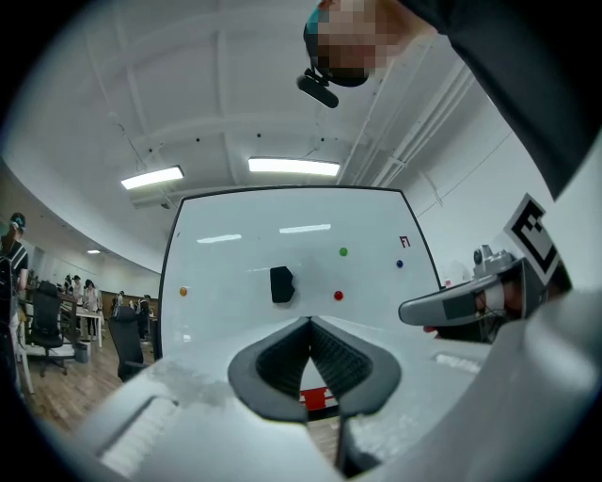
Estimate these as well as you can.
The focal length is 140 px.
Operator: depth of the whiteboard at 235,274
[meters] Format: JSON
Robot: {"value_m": 0.46}
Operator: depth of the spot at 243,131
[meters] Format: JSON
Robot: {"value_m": 1.89}
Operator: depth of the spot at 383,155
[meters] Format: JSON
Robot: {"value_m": 2.32}
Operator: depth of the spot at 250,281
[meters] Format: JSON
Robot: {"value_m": 0.46}
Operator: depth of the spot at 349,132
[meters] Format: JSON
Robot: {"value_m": 2.05}
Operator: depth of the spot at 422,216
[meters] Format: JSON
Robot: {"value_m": 1.91}
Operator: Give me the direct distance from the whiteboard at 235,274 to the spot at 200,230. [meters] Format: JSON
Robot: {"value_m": 0.26}
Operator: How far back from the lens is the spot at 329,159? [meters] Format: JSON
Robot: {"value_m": 2.59}
